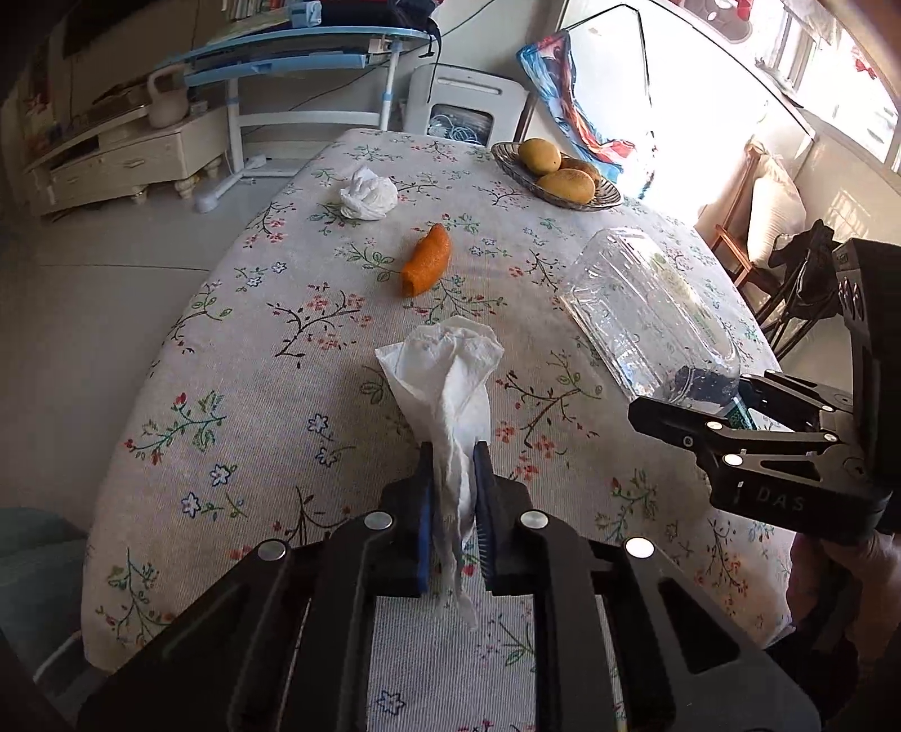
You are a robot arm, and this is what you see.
- Sweeping a vertical line from the image's left edge toward its right, would it reach the crumpled white tissue near (369, 194) before the bottle near (647, 315)? Return JSON.
- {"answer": "yes"}
- If the crumpled white tissue near (369, 194) and the bottle near (647, 315) traded places, would the bottle near (647, 315) then be on the left or right of the crumpled white tissue near (369, 194) in the photo? Return JSON.
- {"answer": "left"}
- If you scatter-plot the objects' pixel coordinates on matplotlib's default y-up axes without inverting them, which of the bottle near (647, 315) or the crumpled white tissue near (369, 194) is plotted lower? Return JSON.
- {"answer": "the crumpled white tissue"}
